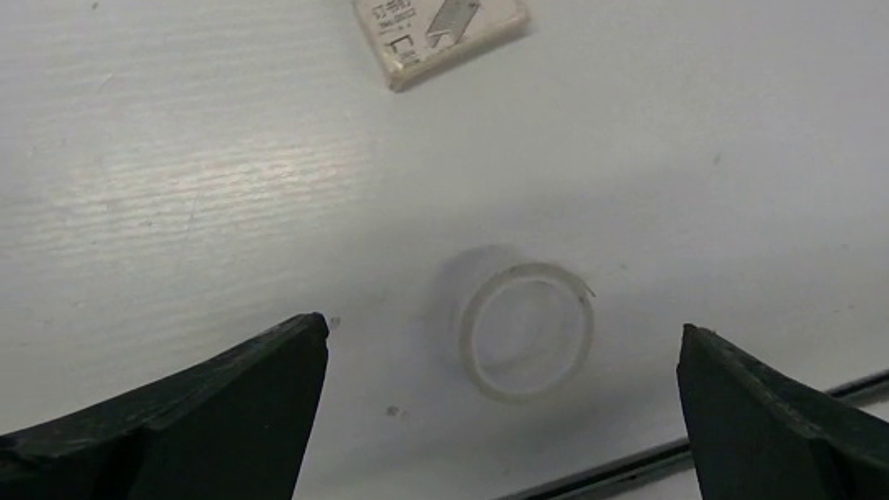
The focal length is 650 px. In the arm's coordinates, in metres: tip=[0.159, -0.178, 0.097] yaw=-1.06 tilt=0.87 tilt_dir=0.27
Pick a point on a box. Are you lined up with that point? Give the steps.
Box: at (442, 14)
Where the gripper would land, going straight down: (442, 297)
Offset right in the image ≈ -0.003 m
Offset up in the image ≈ 0.098 m
Image right, in the arm's axes = (cos(yaw), sin(yaw)) = (cos(-1.06), sin(-1.06)) = (0.489, -0.872)
Image up, in the arm's axes = (-sin(yaw), cos(yaw)) = (0.872, 0.489)
Move = offset right × image right + offset up × image up = -0.003 × (0.489, -0.872) + 0.098 × (0.872, 0.489) = (0.084, 0.051) m
Target = tip + move = (0.159, -0.178) + (0.084, 0.051) = (0.243, -0.127) m
Distance to move = √(0.084² + 0.051²) = 0.098 m
Lined up (within 0.02 m)? 0.098 ≥ 0.02, so no
